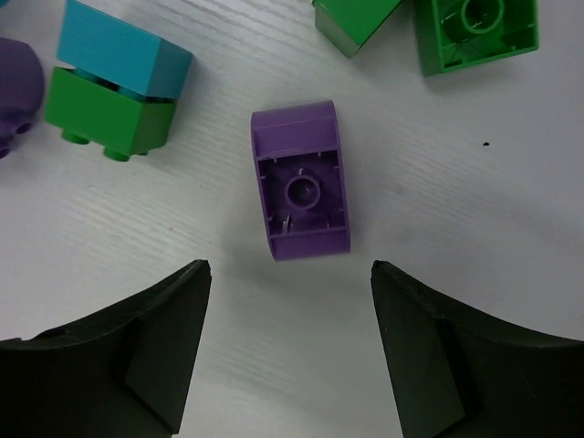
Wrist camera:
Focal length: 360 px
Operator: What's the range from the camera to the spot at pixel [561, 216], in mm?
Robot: 151 millimeters
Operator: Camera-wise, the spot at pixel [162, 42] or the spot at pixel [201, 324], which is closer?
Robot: the spot at pixel [162, 42]
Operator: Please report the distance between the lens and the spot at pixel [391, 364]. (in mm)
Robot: 121 millimeters
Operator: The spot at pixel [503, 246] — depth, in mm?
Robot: 156 millimeters
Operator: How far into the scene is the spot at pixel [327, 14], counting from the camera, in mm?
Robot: 109 millimeters
